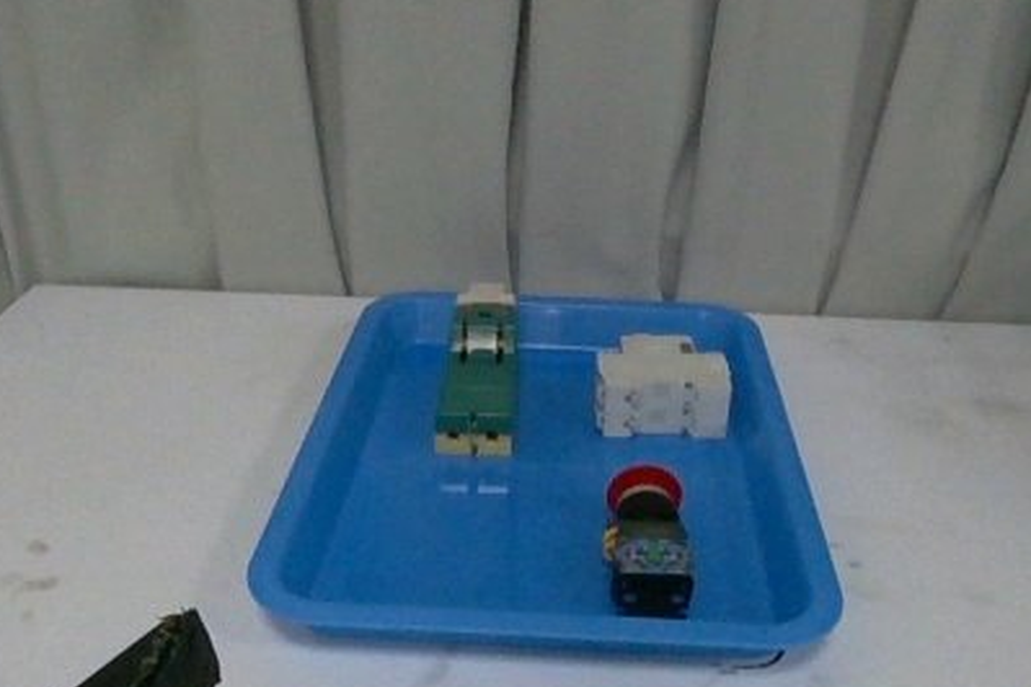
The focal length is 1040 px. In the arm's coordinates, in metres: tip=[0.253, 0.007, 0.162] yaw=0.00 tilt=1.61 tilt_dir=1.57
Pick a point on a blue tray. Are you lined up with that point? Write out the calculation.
Blue tray: pixel (396, 538)
Where the gripper would land if lowered straight down: below the image
Offset right in the image ≈ -0.064 m
Offset up in the image ≈ 0.358 m
Image right, in the arm's axes = (cos(yaw), sin(yaw)) = (cos(0.00), sin(0.00)) = (1.000, 0.000)
Image up, in the arm's axes = (-sin(yaw), cos(yaw)) = (0.000, 1.000)
Move = offset right × image right + offset up × image up = -0.064 × (1.000, 0.000) + 0.358 × (0.000, 1.000) = (-0.064, 0.358) m
Goal = tip + move = (0.253, 0.007) + (-0.064, 0.358) = (0.189, 0.365) m
Length of the move = √((-0.064)² + 0.358²) = 0.364 m
Lined up (within 0.02 m)? 0.364 ≥ 0.02, so no
